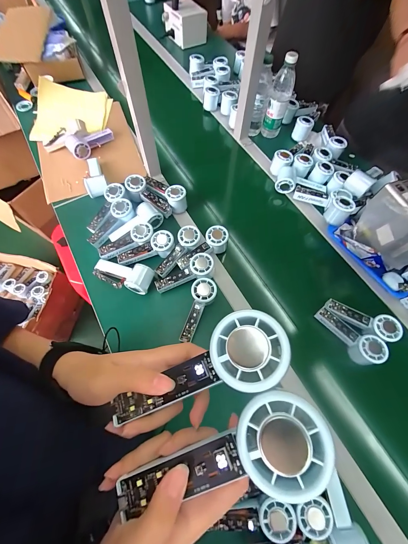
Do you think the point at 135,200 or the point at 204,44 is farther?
the point at 204,44

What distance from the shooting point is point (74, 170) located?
0.708m

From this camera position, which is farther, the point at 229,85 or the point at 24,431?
the point at 229,85

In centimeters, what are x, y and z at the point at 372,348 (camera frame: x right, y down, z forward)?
(36.0, 16.3, 49.2)

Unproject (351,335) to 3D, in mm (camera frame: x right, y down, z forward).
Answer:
(330, 141, 516)

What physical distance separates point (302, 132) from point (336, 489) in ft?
3.080

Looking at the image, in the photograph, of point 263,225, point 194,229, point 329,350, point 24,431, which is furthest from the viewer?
point 263,225

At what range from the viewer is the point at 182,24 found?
103.1cm

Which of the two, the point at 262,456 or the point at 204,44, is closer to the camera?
the point at 262,456

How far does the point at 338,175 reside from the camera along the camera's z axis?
680 mm

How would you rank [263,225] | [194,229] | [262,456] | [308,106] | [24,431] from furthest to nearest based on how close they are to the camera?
1. [263,225]
2. [308,106]
3. [194,229]
4. [24,431]
5. [262,456]

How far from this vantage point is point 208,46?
1.087 meters

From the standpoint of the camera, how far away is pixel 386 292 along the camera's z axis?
0.582 m

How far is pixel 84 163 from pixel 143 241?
1.207ft

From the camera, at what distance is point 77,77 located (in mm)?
867

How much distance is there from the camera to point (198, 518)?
162 mm

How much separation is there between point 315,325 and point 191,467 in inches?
24.91

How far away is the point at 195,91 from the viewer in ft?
2.984

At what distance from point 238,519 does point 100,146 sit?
0.984m

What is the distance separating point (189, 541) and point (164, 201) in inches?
25.01

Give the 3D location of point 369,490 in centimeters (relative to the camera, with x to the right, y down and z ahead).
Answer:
(35.4, 46.6, 49.2)

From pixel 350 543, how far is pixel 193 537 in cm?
40.8

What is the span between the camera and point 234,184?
3.837ft
